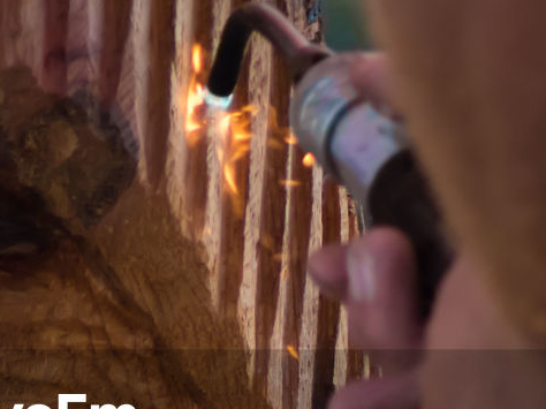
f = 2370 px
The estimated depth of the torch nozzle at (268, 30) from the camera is 83.4 cm.
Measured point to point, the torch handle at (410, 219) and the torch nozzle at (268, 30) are 16.4 cm apart.
